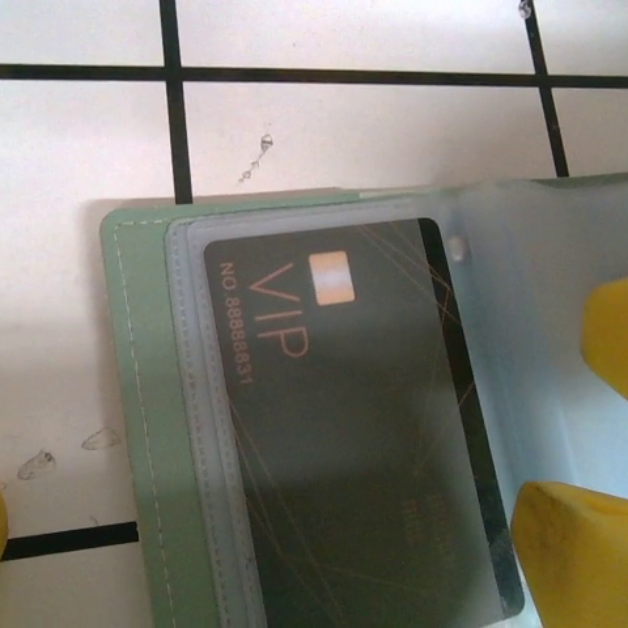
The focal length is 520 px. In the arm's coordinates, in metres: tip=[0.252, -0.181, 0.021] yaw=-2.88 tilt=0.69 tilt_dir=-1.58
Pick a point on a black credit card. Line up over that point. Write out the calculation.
Black credit card: at (377, 517)
Going straight down, the gripper lands at: (253, 501)
Gap right in the picture ≈ 0.025 m
Gap up in the picture ≈ -0.004 m
Picture right, in the arm's axes = (cos(yaw), sin(yaw)) = (cos(-2.88), sin(-2.88)) = (-0.966, -0.259)
Picture up, in the arm's axes = (-sin(yaw), cos(yaw)) = (0.259, -0.966)
Move = gap right · picture right + gap up · picture up = 0.025 · (-0.966, -0.259) + (-0.004) · (0.259, -0.966) = (-0.025, -0.003) m
Goal = tip + move = (0.252, -0.181) + (-0.025, -0.003) = (0.227, -0.184) m
Distance to move = √((-0.025)² + (-0.003)²) = 0.025 m
Lined up already (within 0.02 m)? 0.025 ≥ 0.02, so no
